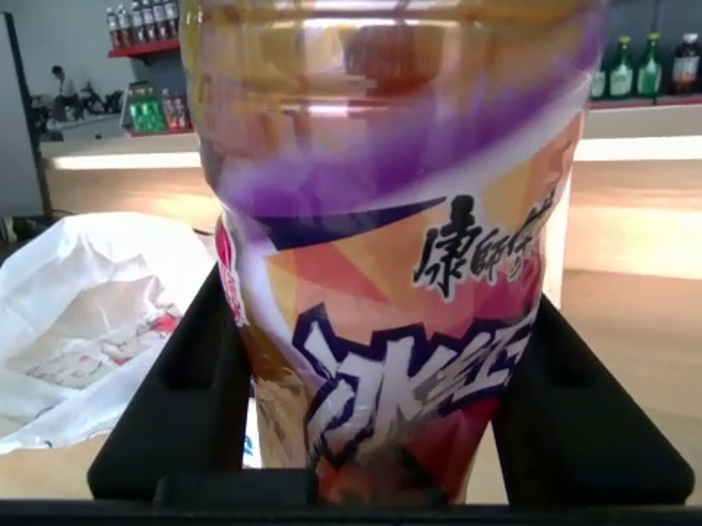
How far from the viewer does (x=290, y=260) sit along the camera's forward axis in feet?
0.23

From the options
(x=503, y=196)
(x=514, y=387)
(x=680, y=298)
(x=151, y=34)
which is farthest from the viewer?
(x=151, y=34)

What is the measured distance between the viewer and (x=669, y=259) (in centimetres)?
53.4

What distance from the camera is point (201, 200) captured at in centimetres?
79.6

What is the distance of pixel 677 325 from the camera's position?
46.8 cm

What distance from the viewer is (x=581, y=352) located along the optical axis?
8.8 cm

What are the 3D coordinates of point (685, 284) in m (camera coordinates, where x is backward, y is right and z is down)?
(-0.525, 0.355, 0.023)

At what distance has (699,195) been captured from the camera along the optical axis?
494mm

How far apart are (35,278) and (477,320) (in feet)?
2.09

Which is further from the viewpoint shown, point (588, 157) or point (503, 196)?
point (588, 157)

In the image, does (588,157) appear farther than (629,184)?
No

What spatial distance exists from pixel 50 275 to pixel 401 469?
630 mm

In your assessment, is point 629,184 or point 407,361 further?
point 629,184

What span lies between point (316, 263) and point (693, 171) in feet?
1.80

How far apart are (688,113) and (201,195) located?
65.4cm

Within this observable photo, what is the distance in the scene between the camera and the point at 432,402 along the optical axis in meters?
0.08

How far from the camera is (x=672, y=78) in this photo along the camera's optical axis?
1.59 m

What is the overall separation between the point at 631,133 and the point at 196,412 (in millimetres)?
472

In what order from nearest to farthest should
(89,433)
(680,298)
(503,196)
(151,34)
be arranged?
(503,196) < (89,433) < (680,298) < (151,34)

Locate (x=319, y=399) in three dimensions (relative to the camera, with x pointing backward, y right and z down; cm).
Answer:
(-8.2, -0.5, 2.4)

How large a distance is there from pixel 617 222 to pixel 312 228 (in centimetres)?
56.1

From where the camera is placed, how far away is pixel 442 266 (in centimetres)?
6.9

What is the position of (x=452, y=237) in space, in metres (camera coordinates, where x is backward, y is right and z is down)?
(-0.067, 0.014, -0.003)
